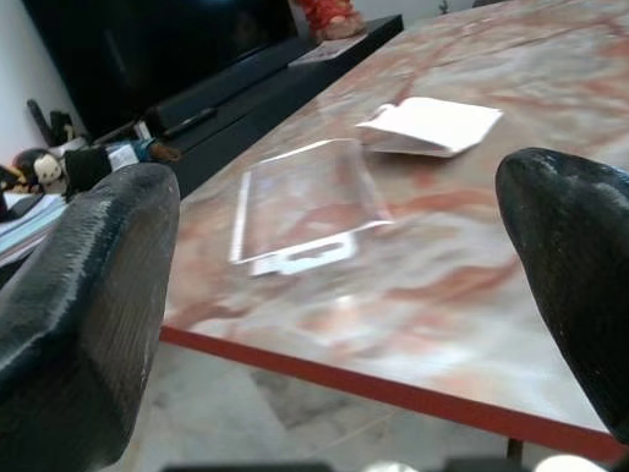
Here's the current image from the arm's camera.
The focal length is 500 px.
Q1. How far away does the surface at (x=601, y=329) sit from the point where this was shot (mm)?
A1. 72 millimetres.

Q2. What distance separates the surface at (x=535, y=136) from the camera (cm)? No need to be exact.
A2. 41 centimetres.

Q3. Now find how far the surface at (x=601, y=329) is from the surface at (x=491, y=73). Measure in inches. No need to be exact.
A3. 22 inches.

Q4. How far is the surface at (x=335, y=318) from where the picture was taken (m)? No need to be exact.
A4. 0.28 metres.

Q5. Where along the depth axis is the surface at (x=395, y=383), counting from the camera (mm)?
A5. 236 millimetres.

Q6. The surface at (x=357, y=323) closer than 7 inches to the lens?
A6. No.

